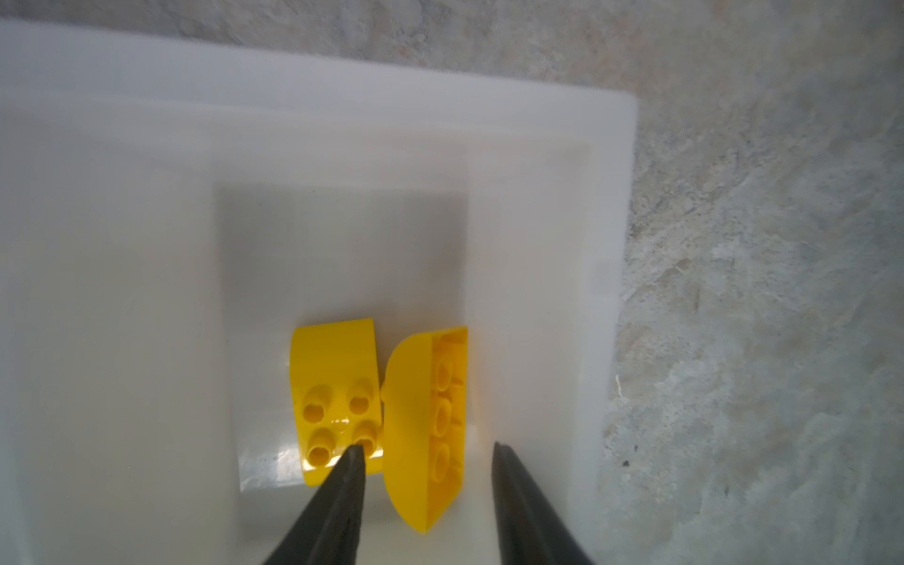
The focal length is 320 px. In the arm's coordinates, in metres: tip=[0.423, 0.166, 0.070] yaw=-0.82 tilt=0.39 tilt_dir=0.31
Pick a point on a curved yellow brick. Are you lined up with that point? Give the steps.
Curved yellow brick: pixel (410, 391)
Where the gripper would land: (419, 434)
Gap right in the image: about -0.001 m
Gap up in the image: about 0.012 m
Image right, in the arm's axes = (cos(yaw), sin(yaw)) = (cos(-0.82), sin(-0.82)) = (0.682, -0.731)
Image up, in the arm's axes = (-sin(yaw), cos(yaw)) = (0.731, 0.682)
Move = gap right * image right + gap up * image up = -0.001 * (0.682, -0.731) + 0.012 * (0.731, 0.682) = (0.008, 0.009) m
Goal = tip + move = (0.423, 0.166) + (0.008, 0.009) = (0.431, 0.175) m
Distance to move = sqrt(0.008^2 + 0.009^2) = 0.012 m
Lined up (within 0.02 m)? 0.012 < 0.02, so yes
